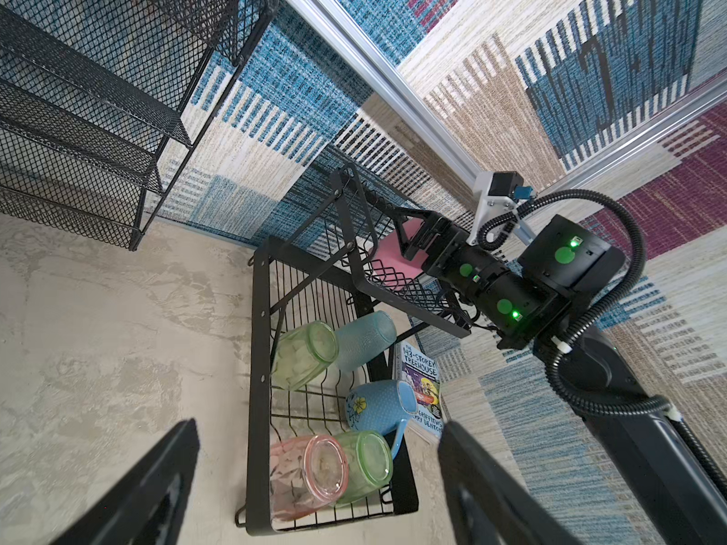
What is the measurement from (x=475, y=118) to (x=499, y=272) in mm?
316

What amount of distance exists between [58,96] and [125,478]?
1.435 feet

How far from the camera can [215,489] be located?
13.73 inches

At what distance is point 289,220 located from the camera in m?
0.61

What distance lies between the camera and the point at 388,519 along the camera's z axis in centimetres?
52.6

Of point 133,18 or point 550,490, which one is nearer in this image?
point 133,18

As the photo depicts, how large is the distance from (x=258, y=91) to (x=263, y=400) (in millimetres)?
389

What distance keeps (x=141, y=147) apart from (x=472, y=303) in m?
0.45

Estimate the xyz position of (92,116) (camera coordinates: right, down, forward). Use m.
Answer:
(-0.324, -0.176, 0.319)

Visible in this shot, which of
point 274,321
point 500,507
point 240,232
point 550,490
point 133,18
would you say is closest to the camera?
point 500,507

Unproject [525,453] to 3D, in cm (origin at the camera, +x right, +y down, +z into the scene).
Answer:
(36.7, 38.9, 77.4)

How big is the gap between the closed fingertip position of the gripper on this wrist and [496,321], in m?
0.31

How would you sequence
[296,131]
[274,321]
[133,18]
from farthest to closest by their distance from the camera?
[274,321] > [296,131] > [133,18]

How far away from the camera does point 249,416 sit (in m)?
0.40

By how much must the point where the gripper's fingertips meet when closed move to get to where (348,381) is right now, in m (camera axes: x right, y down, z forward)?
(-0.020, 0.149, 0.500)

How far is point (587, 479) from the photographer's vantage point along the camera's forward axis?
0.71m

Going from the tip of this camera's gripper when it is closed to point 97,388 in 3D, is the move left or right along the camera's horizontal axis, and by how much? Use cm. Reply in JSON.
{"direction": "left", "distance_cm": 28.2}

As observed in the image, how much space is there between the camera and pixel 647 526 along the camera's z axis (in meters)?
0.65

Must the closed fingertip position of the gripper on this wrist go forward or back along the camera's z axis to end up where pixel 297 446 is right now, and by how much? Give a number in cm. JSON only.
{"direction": "forward", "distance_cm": 26.2}

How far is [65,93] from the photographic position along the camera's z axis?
0.29 metres

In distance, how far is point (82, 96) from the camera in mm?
304

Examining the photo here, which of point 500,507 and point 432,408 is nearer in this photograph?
point 500,507

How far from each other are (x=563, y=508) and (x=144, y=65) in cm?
104.1

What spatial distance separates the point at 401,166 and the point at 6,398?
61.7 centimetres

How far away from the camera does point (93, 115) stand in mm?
319

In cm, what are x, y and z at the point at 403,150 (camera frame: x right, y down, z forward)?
(6.8, -20.9, 56.5)
